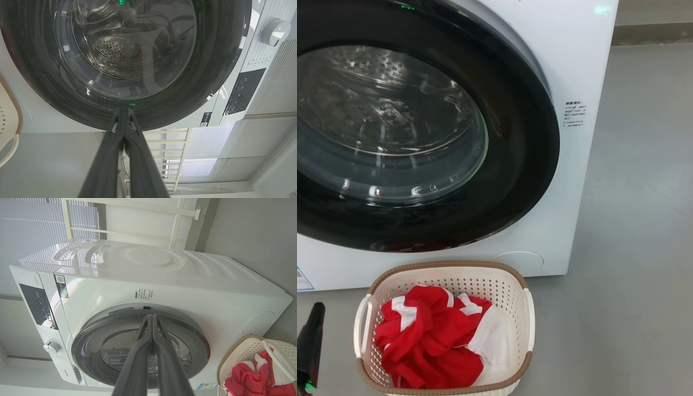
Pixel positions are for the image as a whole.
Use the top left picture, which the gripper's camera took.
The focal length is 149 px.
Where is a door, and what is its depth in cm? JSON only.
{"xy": [34, 72], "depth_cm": 37.3}
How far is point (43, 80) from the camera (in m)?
0.384
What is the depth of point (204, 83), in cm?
35.7
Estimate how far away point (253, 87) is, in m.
0.422
